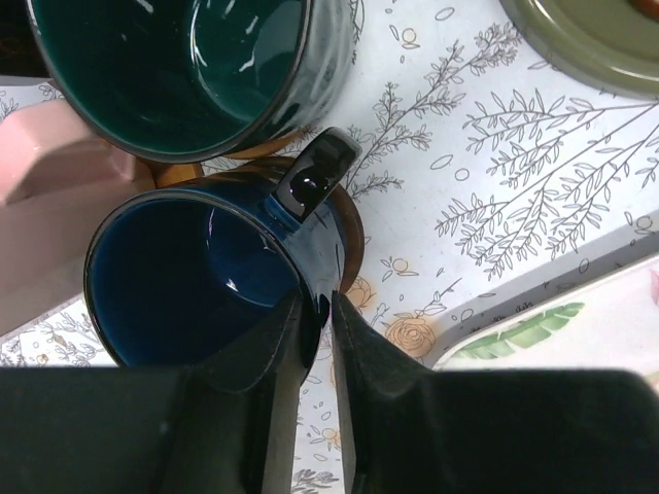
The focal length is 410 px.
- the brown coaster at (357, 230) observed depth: 20.8cm
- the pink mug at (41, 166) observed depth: 12.6cm
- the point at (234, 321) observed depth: 20.3cm
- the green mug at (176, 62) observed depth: 17.8cm
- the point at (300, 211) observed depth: 12.8cm
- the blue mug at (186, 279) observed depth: 19.5cm
